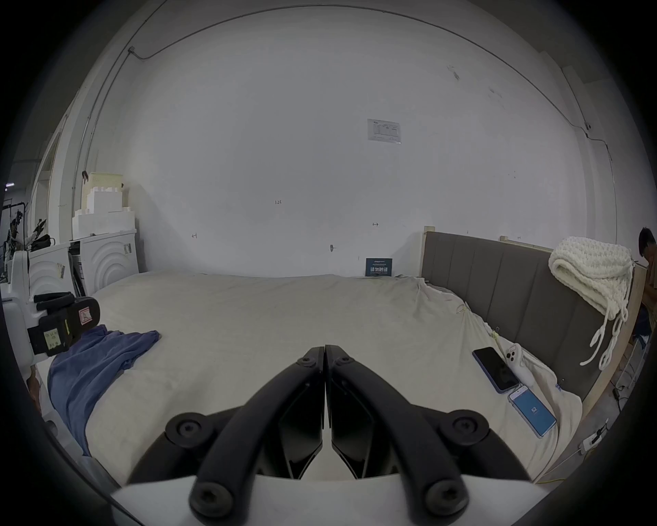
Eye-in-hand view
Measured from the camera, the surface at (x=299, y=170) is 1.10 m away.
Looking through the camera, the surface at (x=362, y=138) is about 1.06 m away.
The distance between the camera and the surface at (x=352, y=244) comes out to 1.21 m.
